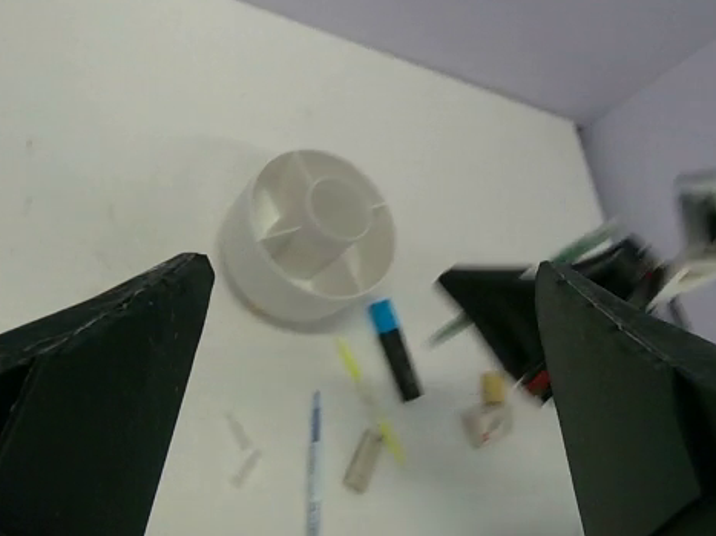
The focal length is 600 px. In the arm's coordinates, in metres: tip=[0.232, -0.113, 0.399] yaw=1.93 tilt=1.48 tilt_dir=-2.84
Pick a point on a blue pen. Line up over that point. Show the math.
Blue pen: at (313, 519)
Going straight down, the gripper lands at: (86, 480)
Offset right in the picture ≈ 0.182 m
Offset up in the picture ≈ -0.013 m
Picture right, in the arm's axes = (cos(yaw), sin(yaw)) = (cos(1.93), sin(1.93)) = (-0.352, 0.936)
Picture up, in the arm's axes = (-sin(yaw), cos(yaw)) = (-0.936, -0.352)
Move = offset right × picture right + offset up × picture up = 0.182 × (-0.352, 0.936) + (-0.013) × (-0.936, -0.352) = (-0.052, 0.175) m
Goal = tip + move = (0.232, -0.113) + (-0.052, 0.175) = (0.180, 0.062) m
Distance to move = √((-0.052)² + 0.175²) = 0.183 m
Lined up before moving (within 0.02 m)? 0.183 ≥ 0.02, so no
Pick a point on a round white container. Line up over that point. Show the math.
Round white container: at (307, 236)
Going straight down, the gripper lands at: (86, 480)
Offset right in the picture ≈ 0.108 m
Offset up in the picture ≈ 0.191 m
Picture right, in the arm's axes = (cos(yaw), sin(yaw)) = (cos(1.93), sin(1.93)) = (-0.352, 0.936)
Picture up, in the arm's axes = (-sin(yaw), cos(yaw)) = (-0.936, -0.352)
Move = offset right × picture right + offset up × picture up = 0.108 × (-0.352, 0.936) + 0.191 × (-0.936, -0.352) = (-0.217, 0.034) m
Goal = tip + move = (0.232, -0.113) + (-0.217, 0.034) = (0.015, -0.079) m
Distance to move = √((-0.217)² + 0.034²) = 0.220 m
Lined up before moving (within 0.02 m)? 0.220 ≥ 0.02, so no
